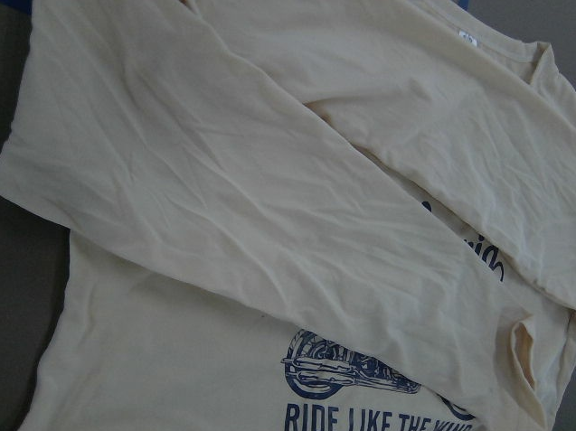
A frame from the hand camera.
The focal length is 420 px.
**Question:** whats closer to the camera the point at (x=514, y=191) or the point at (x=320, y=196)
**Answer:** point at (x=320, y=196)

